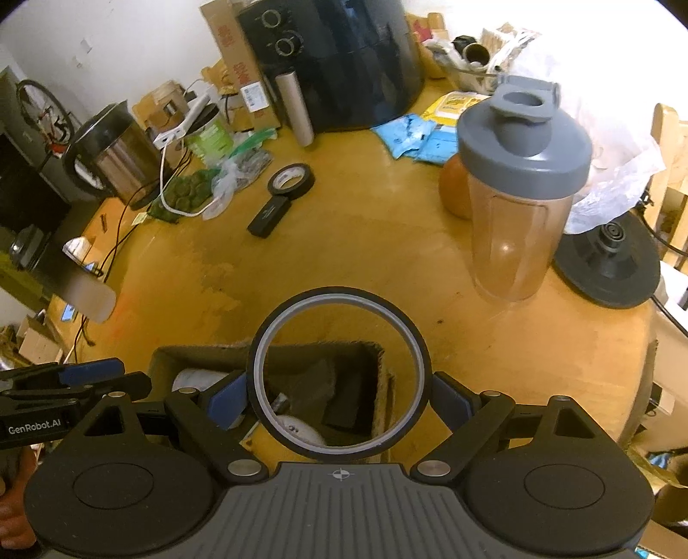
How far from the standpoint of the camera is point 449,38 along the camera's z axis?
468 millimetres

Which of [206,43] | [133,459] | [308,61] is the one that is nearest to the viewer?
[133,459]

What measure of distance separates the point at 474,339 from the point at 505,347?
0.03m

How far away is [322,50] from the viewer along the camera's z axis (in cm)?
37.6

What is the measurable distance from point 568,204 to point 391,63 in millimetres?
408

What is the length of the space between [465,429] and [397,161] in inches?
17.01

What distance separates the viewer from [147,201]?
653mm

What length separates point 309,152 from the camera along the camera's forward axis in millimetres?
518

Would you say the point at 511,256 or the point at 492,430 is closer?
the point at 492,430

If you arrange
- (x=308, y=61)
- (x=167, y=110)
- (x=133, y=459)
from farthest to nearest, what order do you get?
1. (x=167, y=110)
2. (x=308, y=61)
3. (x=133, y=459)

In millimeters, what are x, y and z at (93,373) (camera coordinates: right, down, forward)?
(-198, 60, 197)

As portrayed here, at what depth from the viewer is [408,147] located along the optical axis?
1.359ft

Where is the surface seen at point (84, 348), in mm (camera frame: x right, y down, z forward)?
(-491, 94, 469)

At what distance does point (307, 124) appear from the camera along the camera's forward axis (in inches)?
17.73

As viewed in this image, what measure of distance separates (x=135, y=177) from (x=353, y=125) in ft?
1.72

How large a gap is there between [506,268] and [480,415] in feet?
0.61

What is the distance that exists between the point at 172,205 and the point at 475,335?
54.2cm

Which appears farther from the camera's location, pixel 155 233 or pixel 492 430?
pixel 155 233

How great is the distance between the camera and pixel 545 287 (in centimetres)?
27.4

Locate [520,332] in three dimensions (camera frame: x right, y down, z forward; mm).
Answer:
(165, 31, 263)

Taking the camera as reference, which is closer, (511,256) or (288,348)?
(511,256)

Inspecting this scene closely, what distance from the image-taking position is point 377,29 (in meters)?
0.36

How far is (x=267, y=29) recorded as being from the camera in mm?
353
